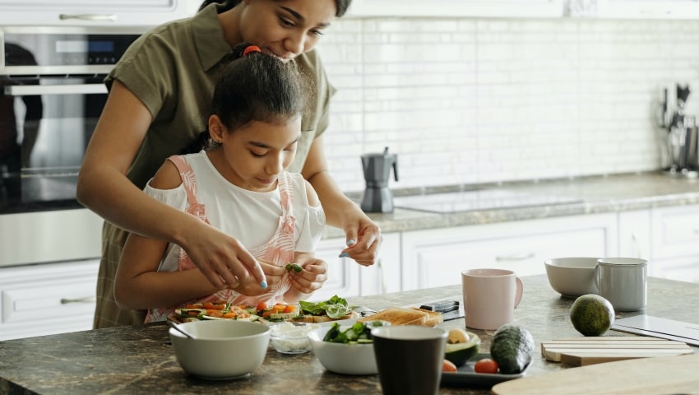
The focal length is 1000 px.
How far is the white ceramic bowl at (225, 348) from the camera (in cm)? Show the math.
Edges: (169, 337), (270, 337)
Physical span ≈ 15.1 cm
Span in pixels = 270 − 169 = 101 px
Depth = focal length × physical span ÷ span in pixels = 1000 × 15.1 ÷ 101 = 149.5 cm
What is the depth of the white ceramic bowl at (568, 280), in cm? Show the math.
Edges: (544, 264), (597, 264)
Physical span ≈ 11.6 cm
Span in pixels = 597 − 544 = 53 px
Depth = focal length × physical span ÷ span in pixels = 1000 × 11.6 ÷ 53 = 218.9 cm
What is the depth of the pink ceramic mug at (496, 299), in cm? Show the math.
Edges: (462, 294), (523, 294)
Physical span ≈ 11.4 cm
Span in pixels = 523 − 462 = 61 px
Depth = focal length × physical span ÷ span in pixels = 1000 × 11.4 ÷ 61 = 186.9 cm
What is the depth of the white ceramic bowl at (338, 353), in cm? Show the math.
Edges: (309, 342), (377, 368)
Physical span ≈ 11.2 cm
Span in pixels = √((377 − 309)² + (368 − 342)²) = 73 px
Depth = focal length × physical span ÷ span in pixels = 1000 × 11.2 ÷ 73 = 153.4 cm
